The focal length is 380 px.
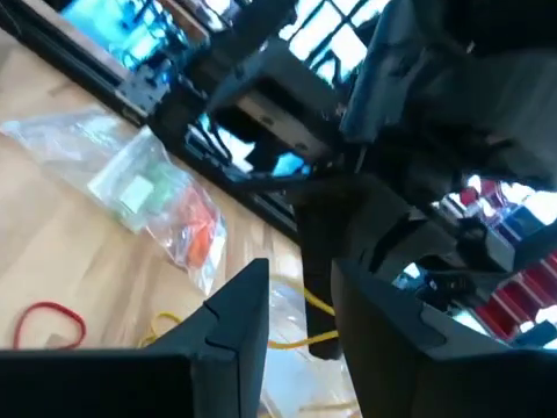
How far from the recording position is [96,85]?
489 mm

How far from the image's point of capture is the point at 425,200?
17.8 cm

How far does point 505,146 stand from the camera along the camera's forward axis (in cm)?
15.1

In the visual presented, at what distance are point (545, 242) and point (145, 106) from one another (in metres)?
0.721

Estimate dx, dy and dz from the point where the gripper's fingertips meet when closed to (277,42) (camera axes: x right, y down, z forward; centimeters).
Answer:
(-0.8, -8.2, 3.1)

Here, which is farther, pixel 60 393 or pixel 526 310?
pixel 526 310

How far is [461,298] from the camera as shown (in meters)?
0.724

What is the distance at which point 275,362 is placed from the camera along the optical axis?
379 millimetres

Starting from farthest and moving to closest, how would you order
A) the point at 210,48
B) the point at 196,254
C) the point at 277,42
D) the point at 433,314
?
the point at 210,48 > the point at 196,254 > the point at 277,42 > the point at 433,314

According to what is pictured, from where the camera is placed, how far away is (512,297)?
4.226m

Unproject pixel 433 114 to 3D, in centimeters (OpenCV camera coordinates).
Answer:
(6.9, -4.2, 16.9)

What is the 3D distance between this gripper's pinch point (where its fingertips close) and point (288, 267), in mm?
452

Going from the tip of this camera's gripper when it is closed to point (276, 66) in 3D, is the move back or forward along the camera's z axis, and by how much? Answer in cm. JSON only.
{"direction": "forward", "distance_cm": 2.7}

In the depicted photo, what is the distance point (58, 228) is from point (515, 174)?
313 mm

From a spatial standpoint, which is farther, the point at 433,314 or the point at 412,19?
the point at 412,19

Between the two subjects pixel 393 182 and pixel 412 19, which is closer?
pixel 393 182

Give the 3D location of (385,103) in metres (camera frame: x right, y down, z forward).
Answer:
(0.050, -0.049, 0.177)

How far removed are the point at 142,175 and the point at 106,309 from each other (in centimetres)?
14.8

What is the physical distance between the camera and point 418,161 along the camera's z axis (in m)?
0.173

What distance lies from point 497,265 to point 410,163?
9.1 centimetres

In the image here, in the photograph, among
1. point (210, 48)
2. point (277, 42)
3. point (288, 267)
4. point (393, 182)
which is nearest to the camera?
point (277, 42)

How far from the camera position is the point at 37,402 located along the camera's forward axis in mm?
34

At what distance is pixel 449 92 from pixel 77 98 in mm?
448

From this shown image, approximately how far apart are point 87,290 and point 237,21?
35.8 centimetres

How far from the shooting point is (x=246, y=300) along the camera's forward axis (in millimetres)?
75

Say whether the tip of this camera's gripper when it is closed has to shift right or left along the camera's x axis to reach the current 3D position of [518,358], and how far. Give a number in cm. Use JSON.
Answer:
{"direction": "right", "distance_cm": 1.7}

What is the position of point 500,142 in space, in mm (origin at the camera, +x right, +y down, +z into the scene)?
(87, -26, 149)
